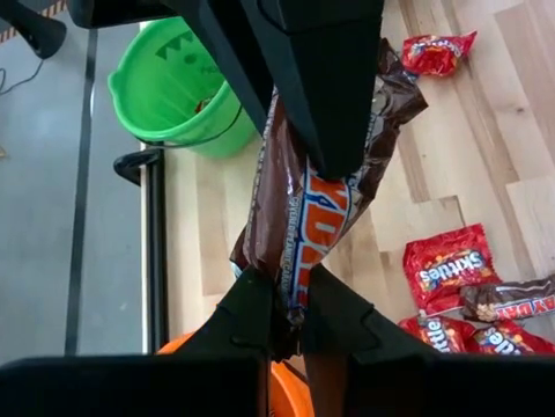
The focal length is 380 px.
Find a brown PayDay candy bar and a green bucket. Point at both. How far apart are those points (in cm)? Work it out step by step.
Brown PayDay candy bar: pixel (554, 294), depth ≈ 31.3 cm
Green bucket: pixel (167, 80), depth ≈ 49.6 cm
Offset across the image ≈ 44.1 cm
Depth offset = 49.6 − 31.3 = 18.3 cm
Distance = √(offset across the image² + depth offset²) = √(44.1² + 18.3²) = 47.7 cm
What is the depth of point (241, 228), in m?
0.478
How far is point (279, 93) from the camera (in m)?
0.090
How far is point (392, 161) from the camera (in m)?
0.422
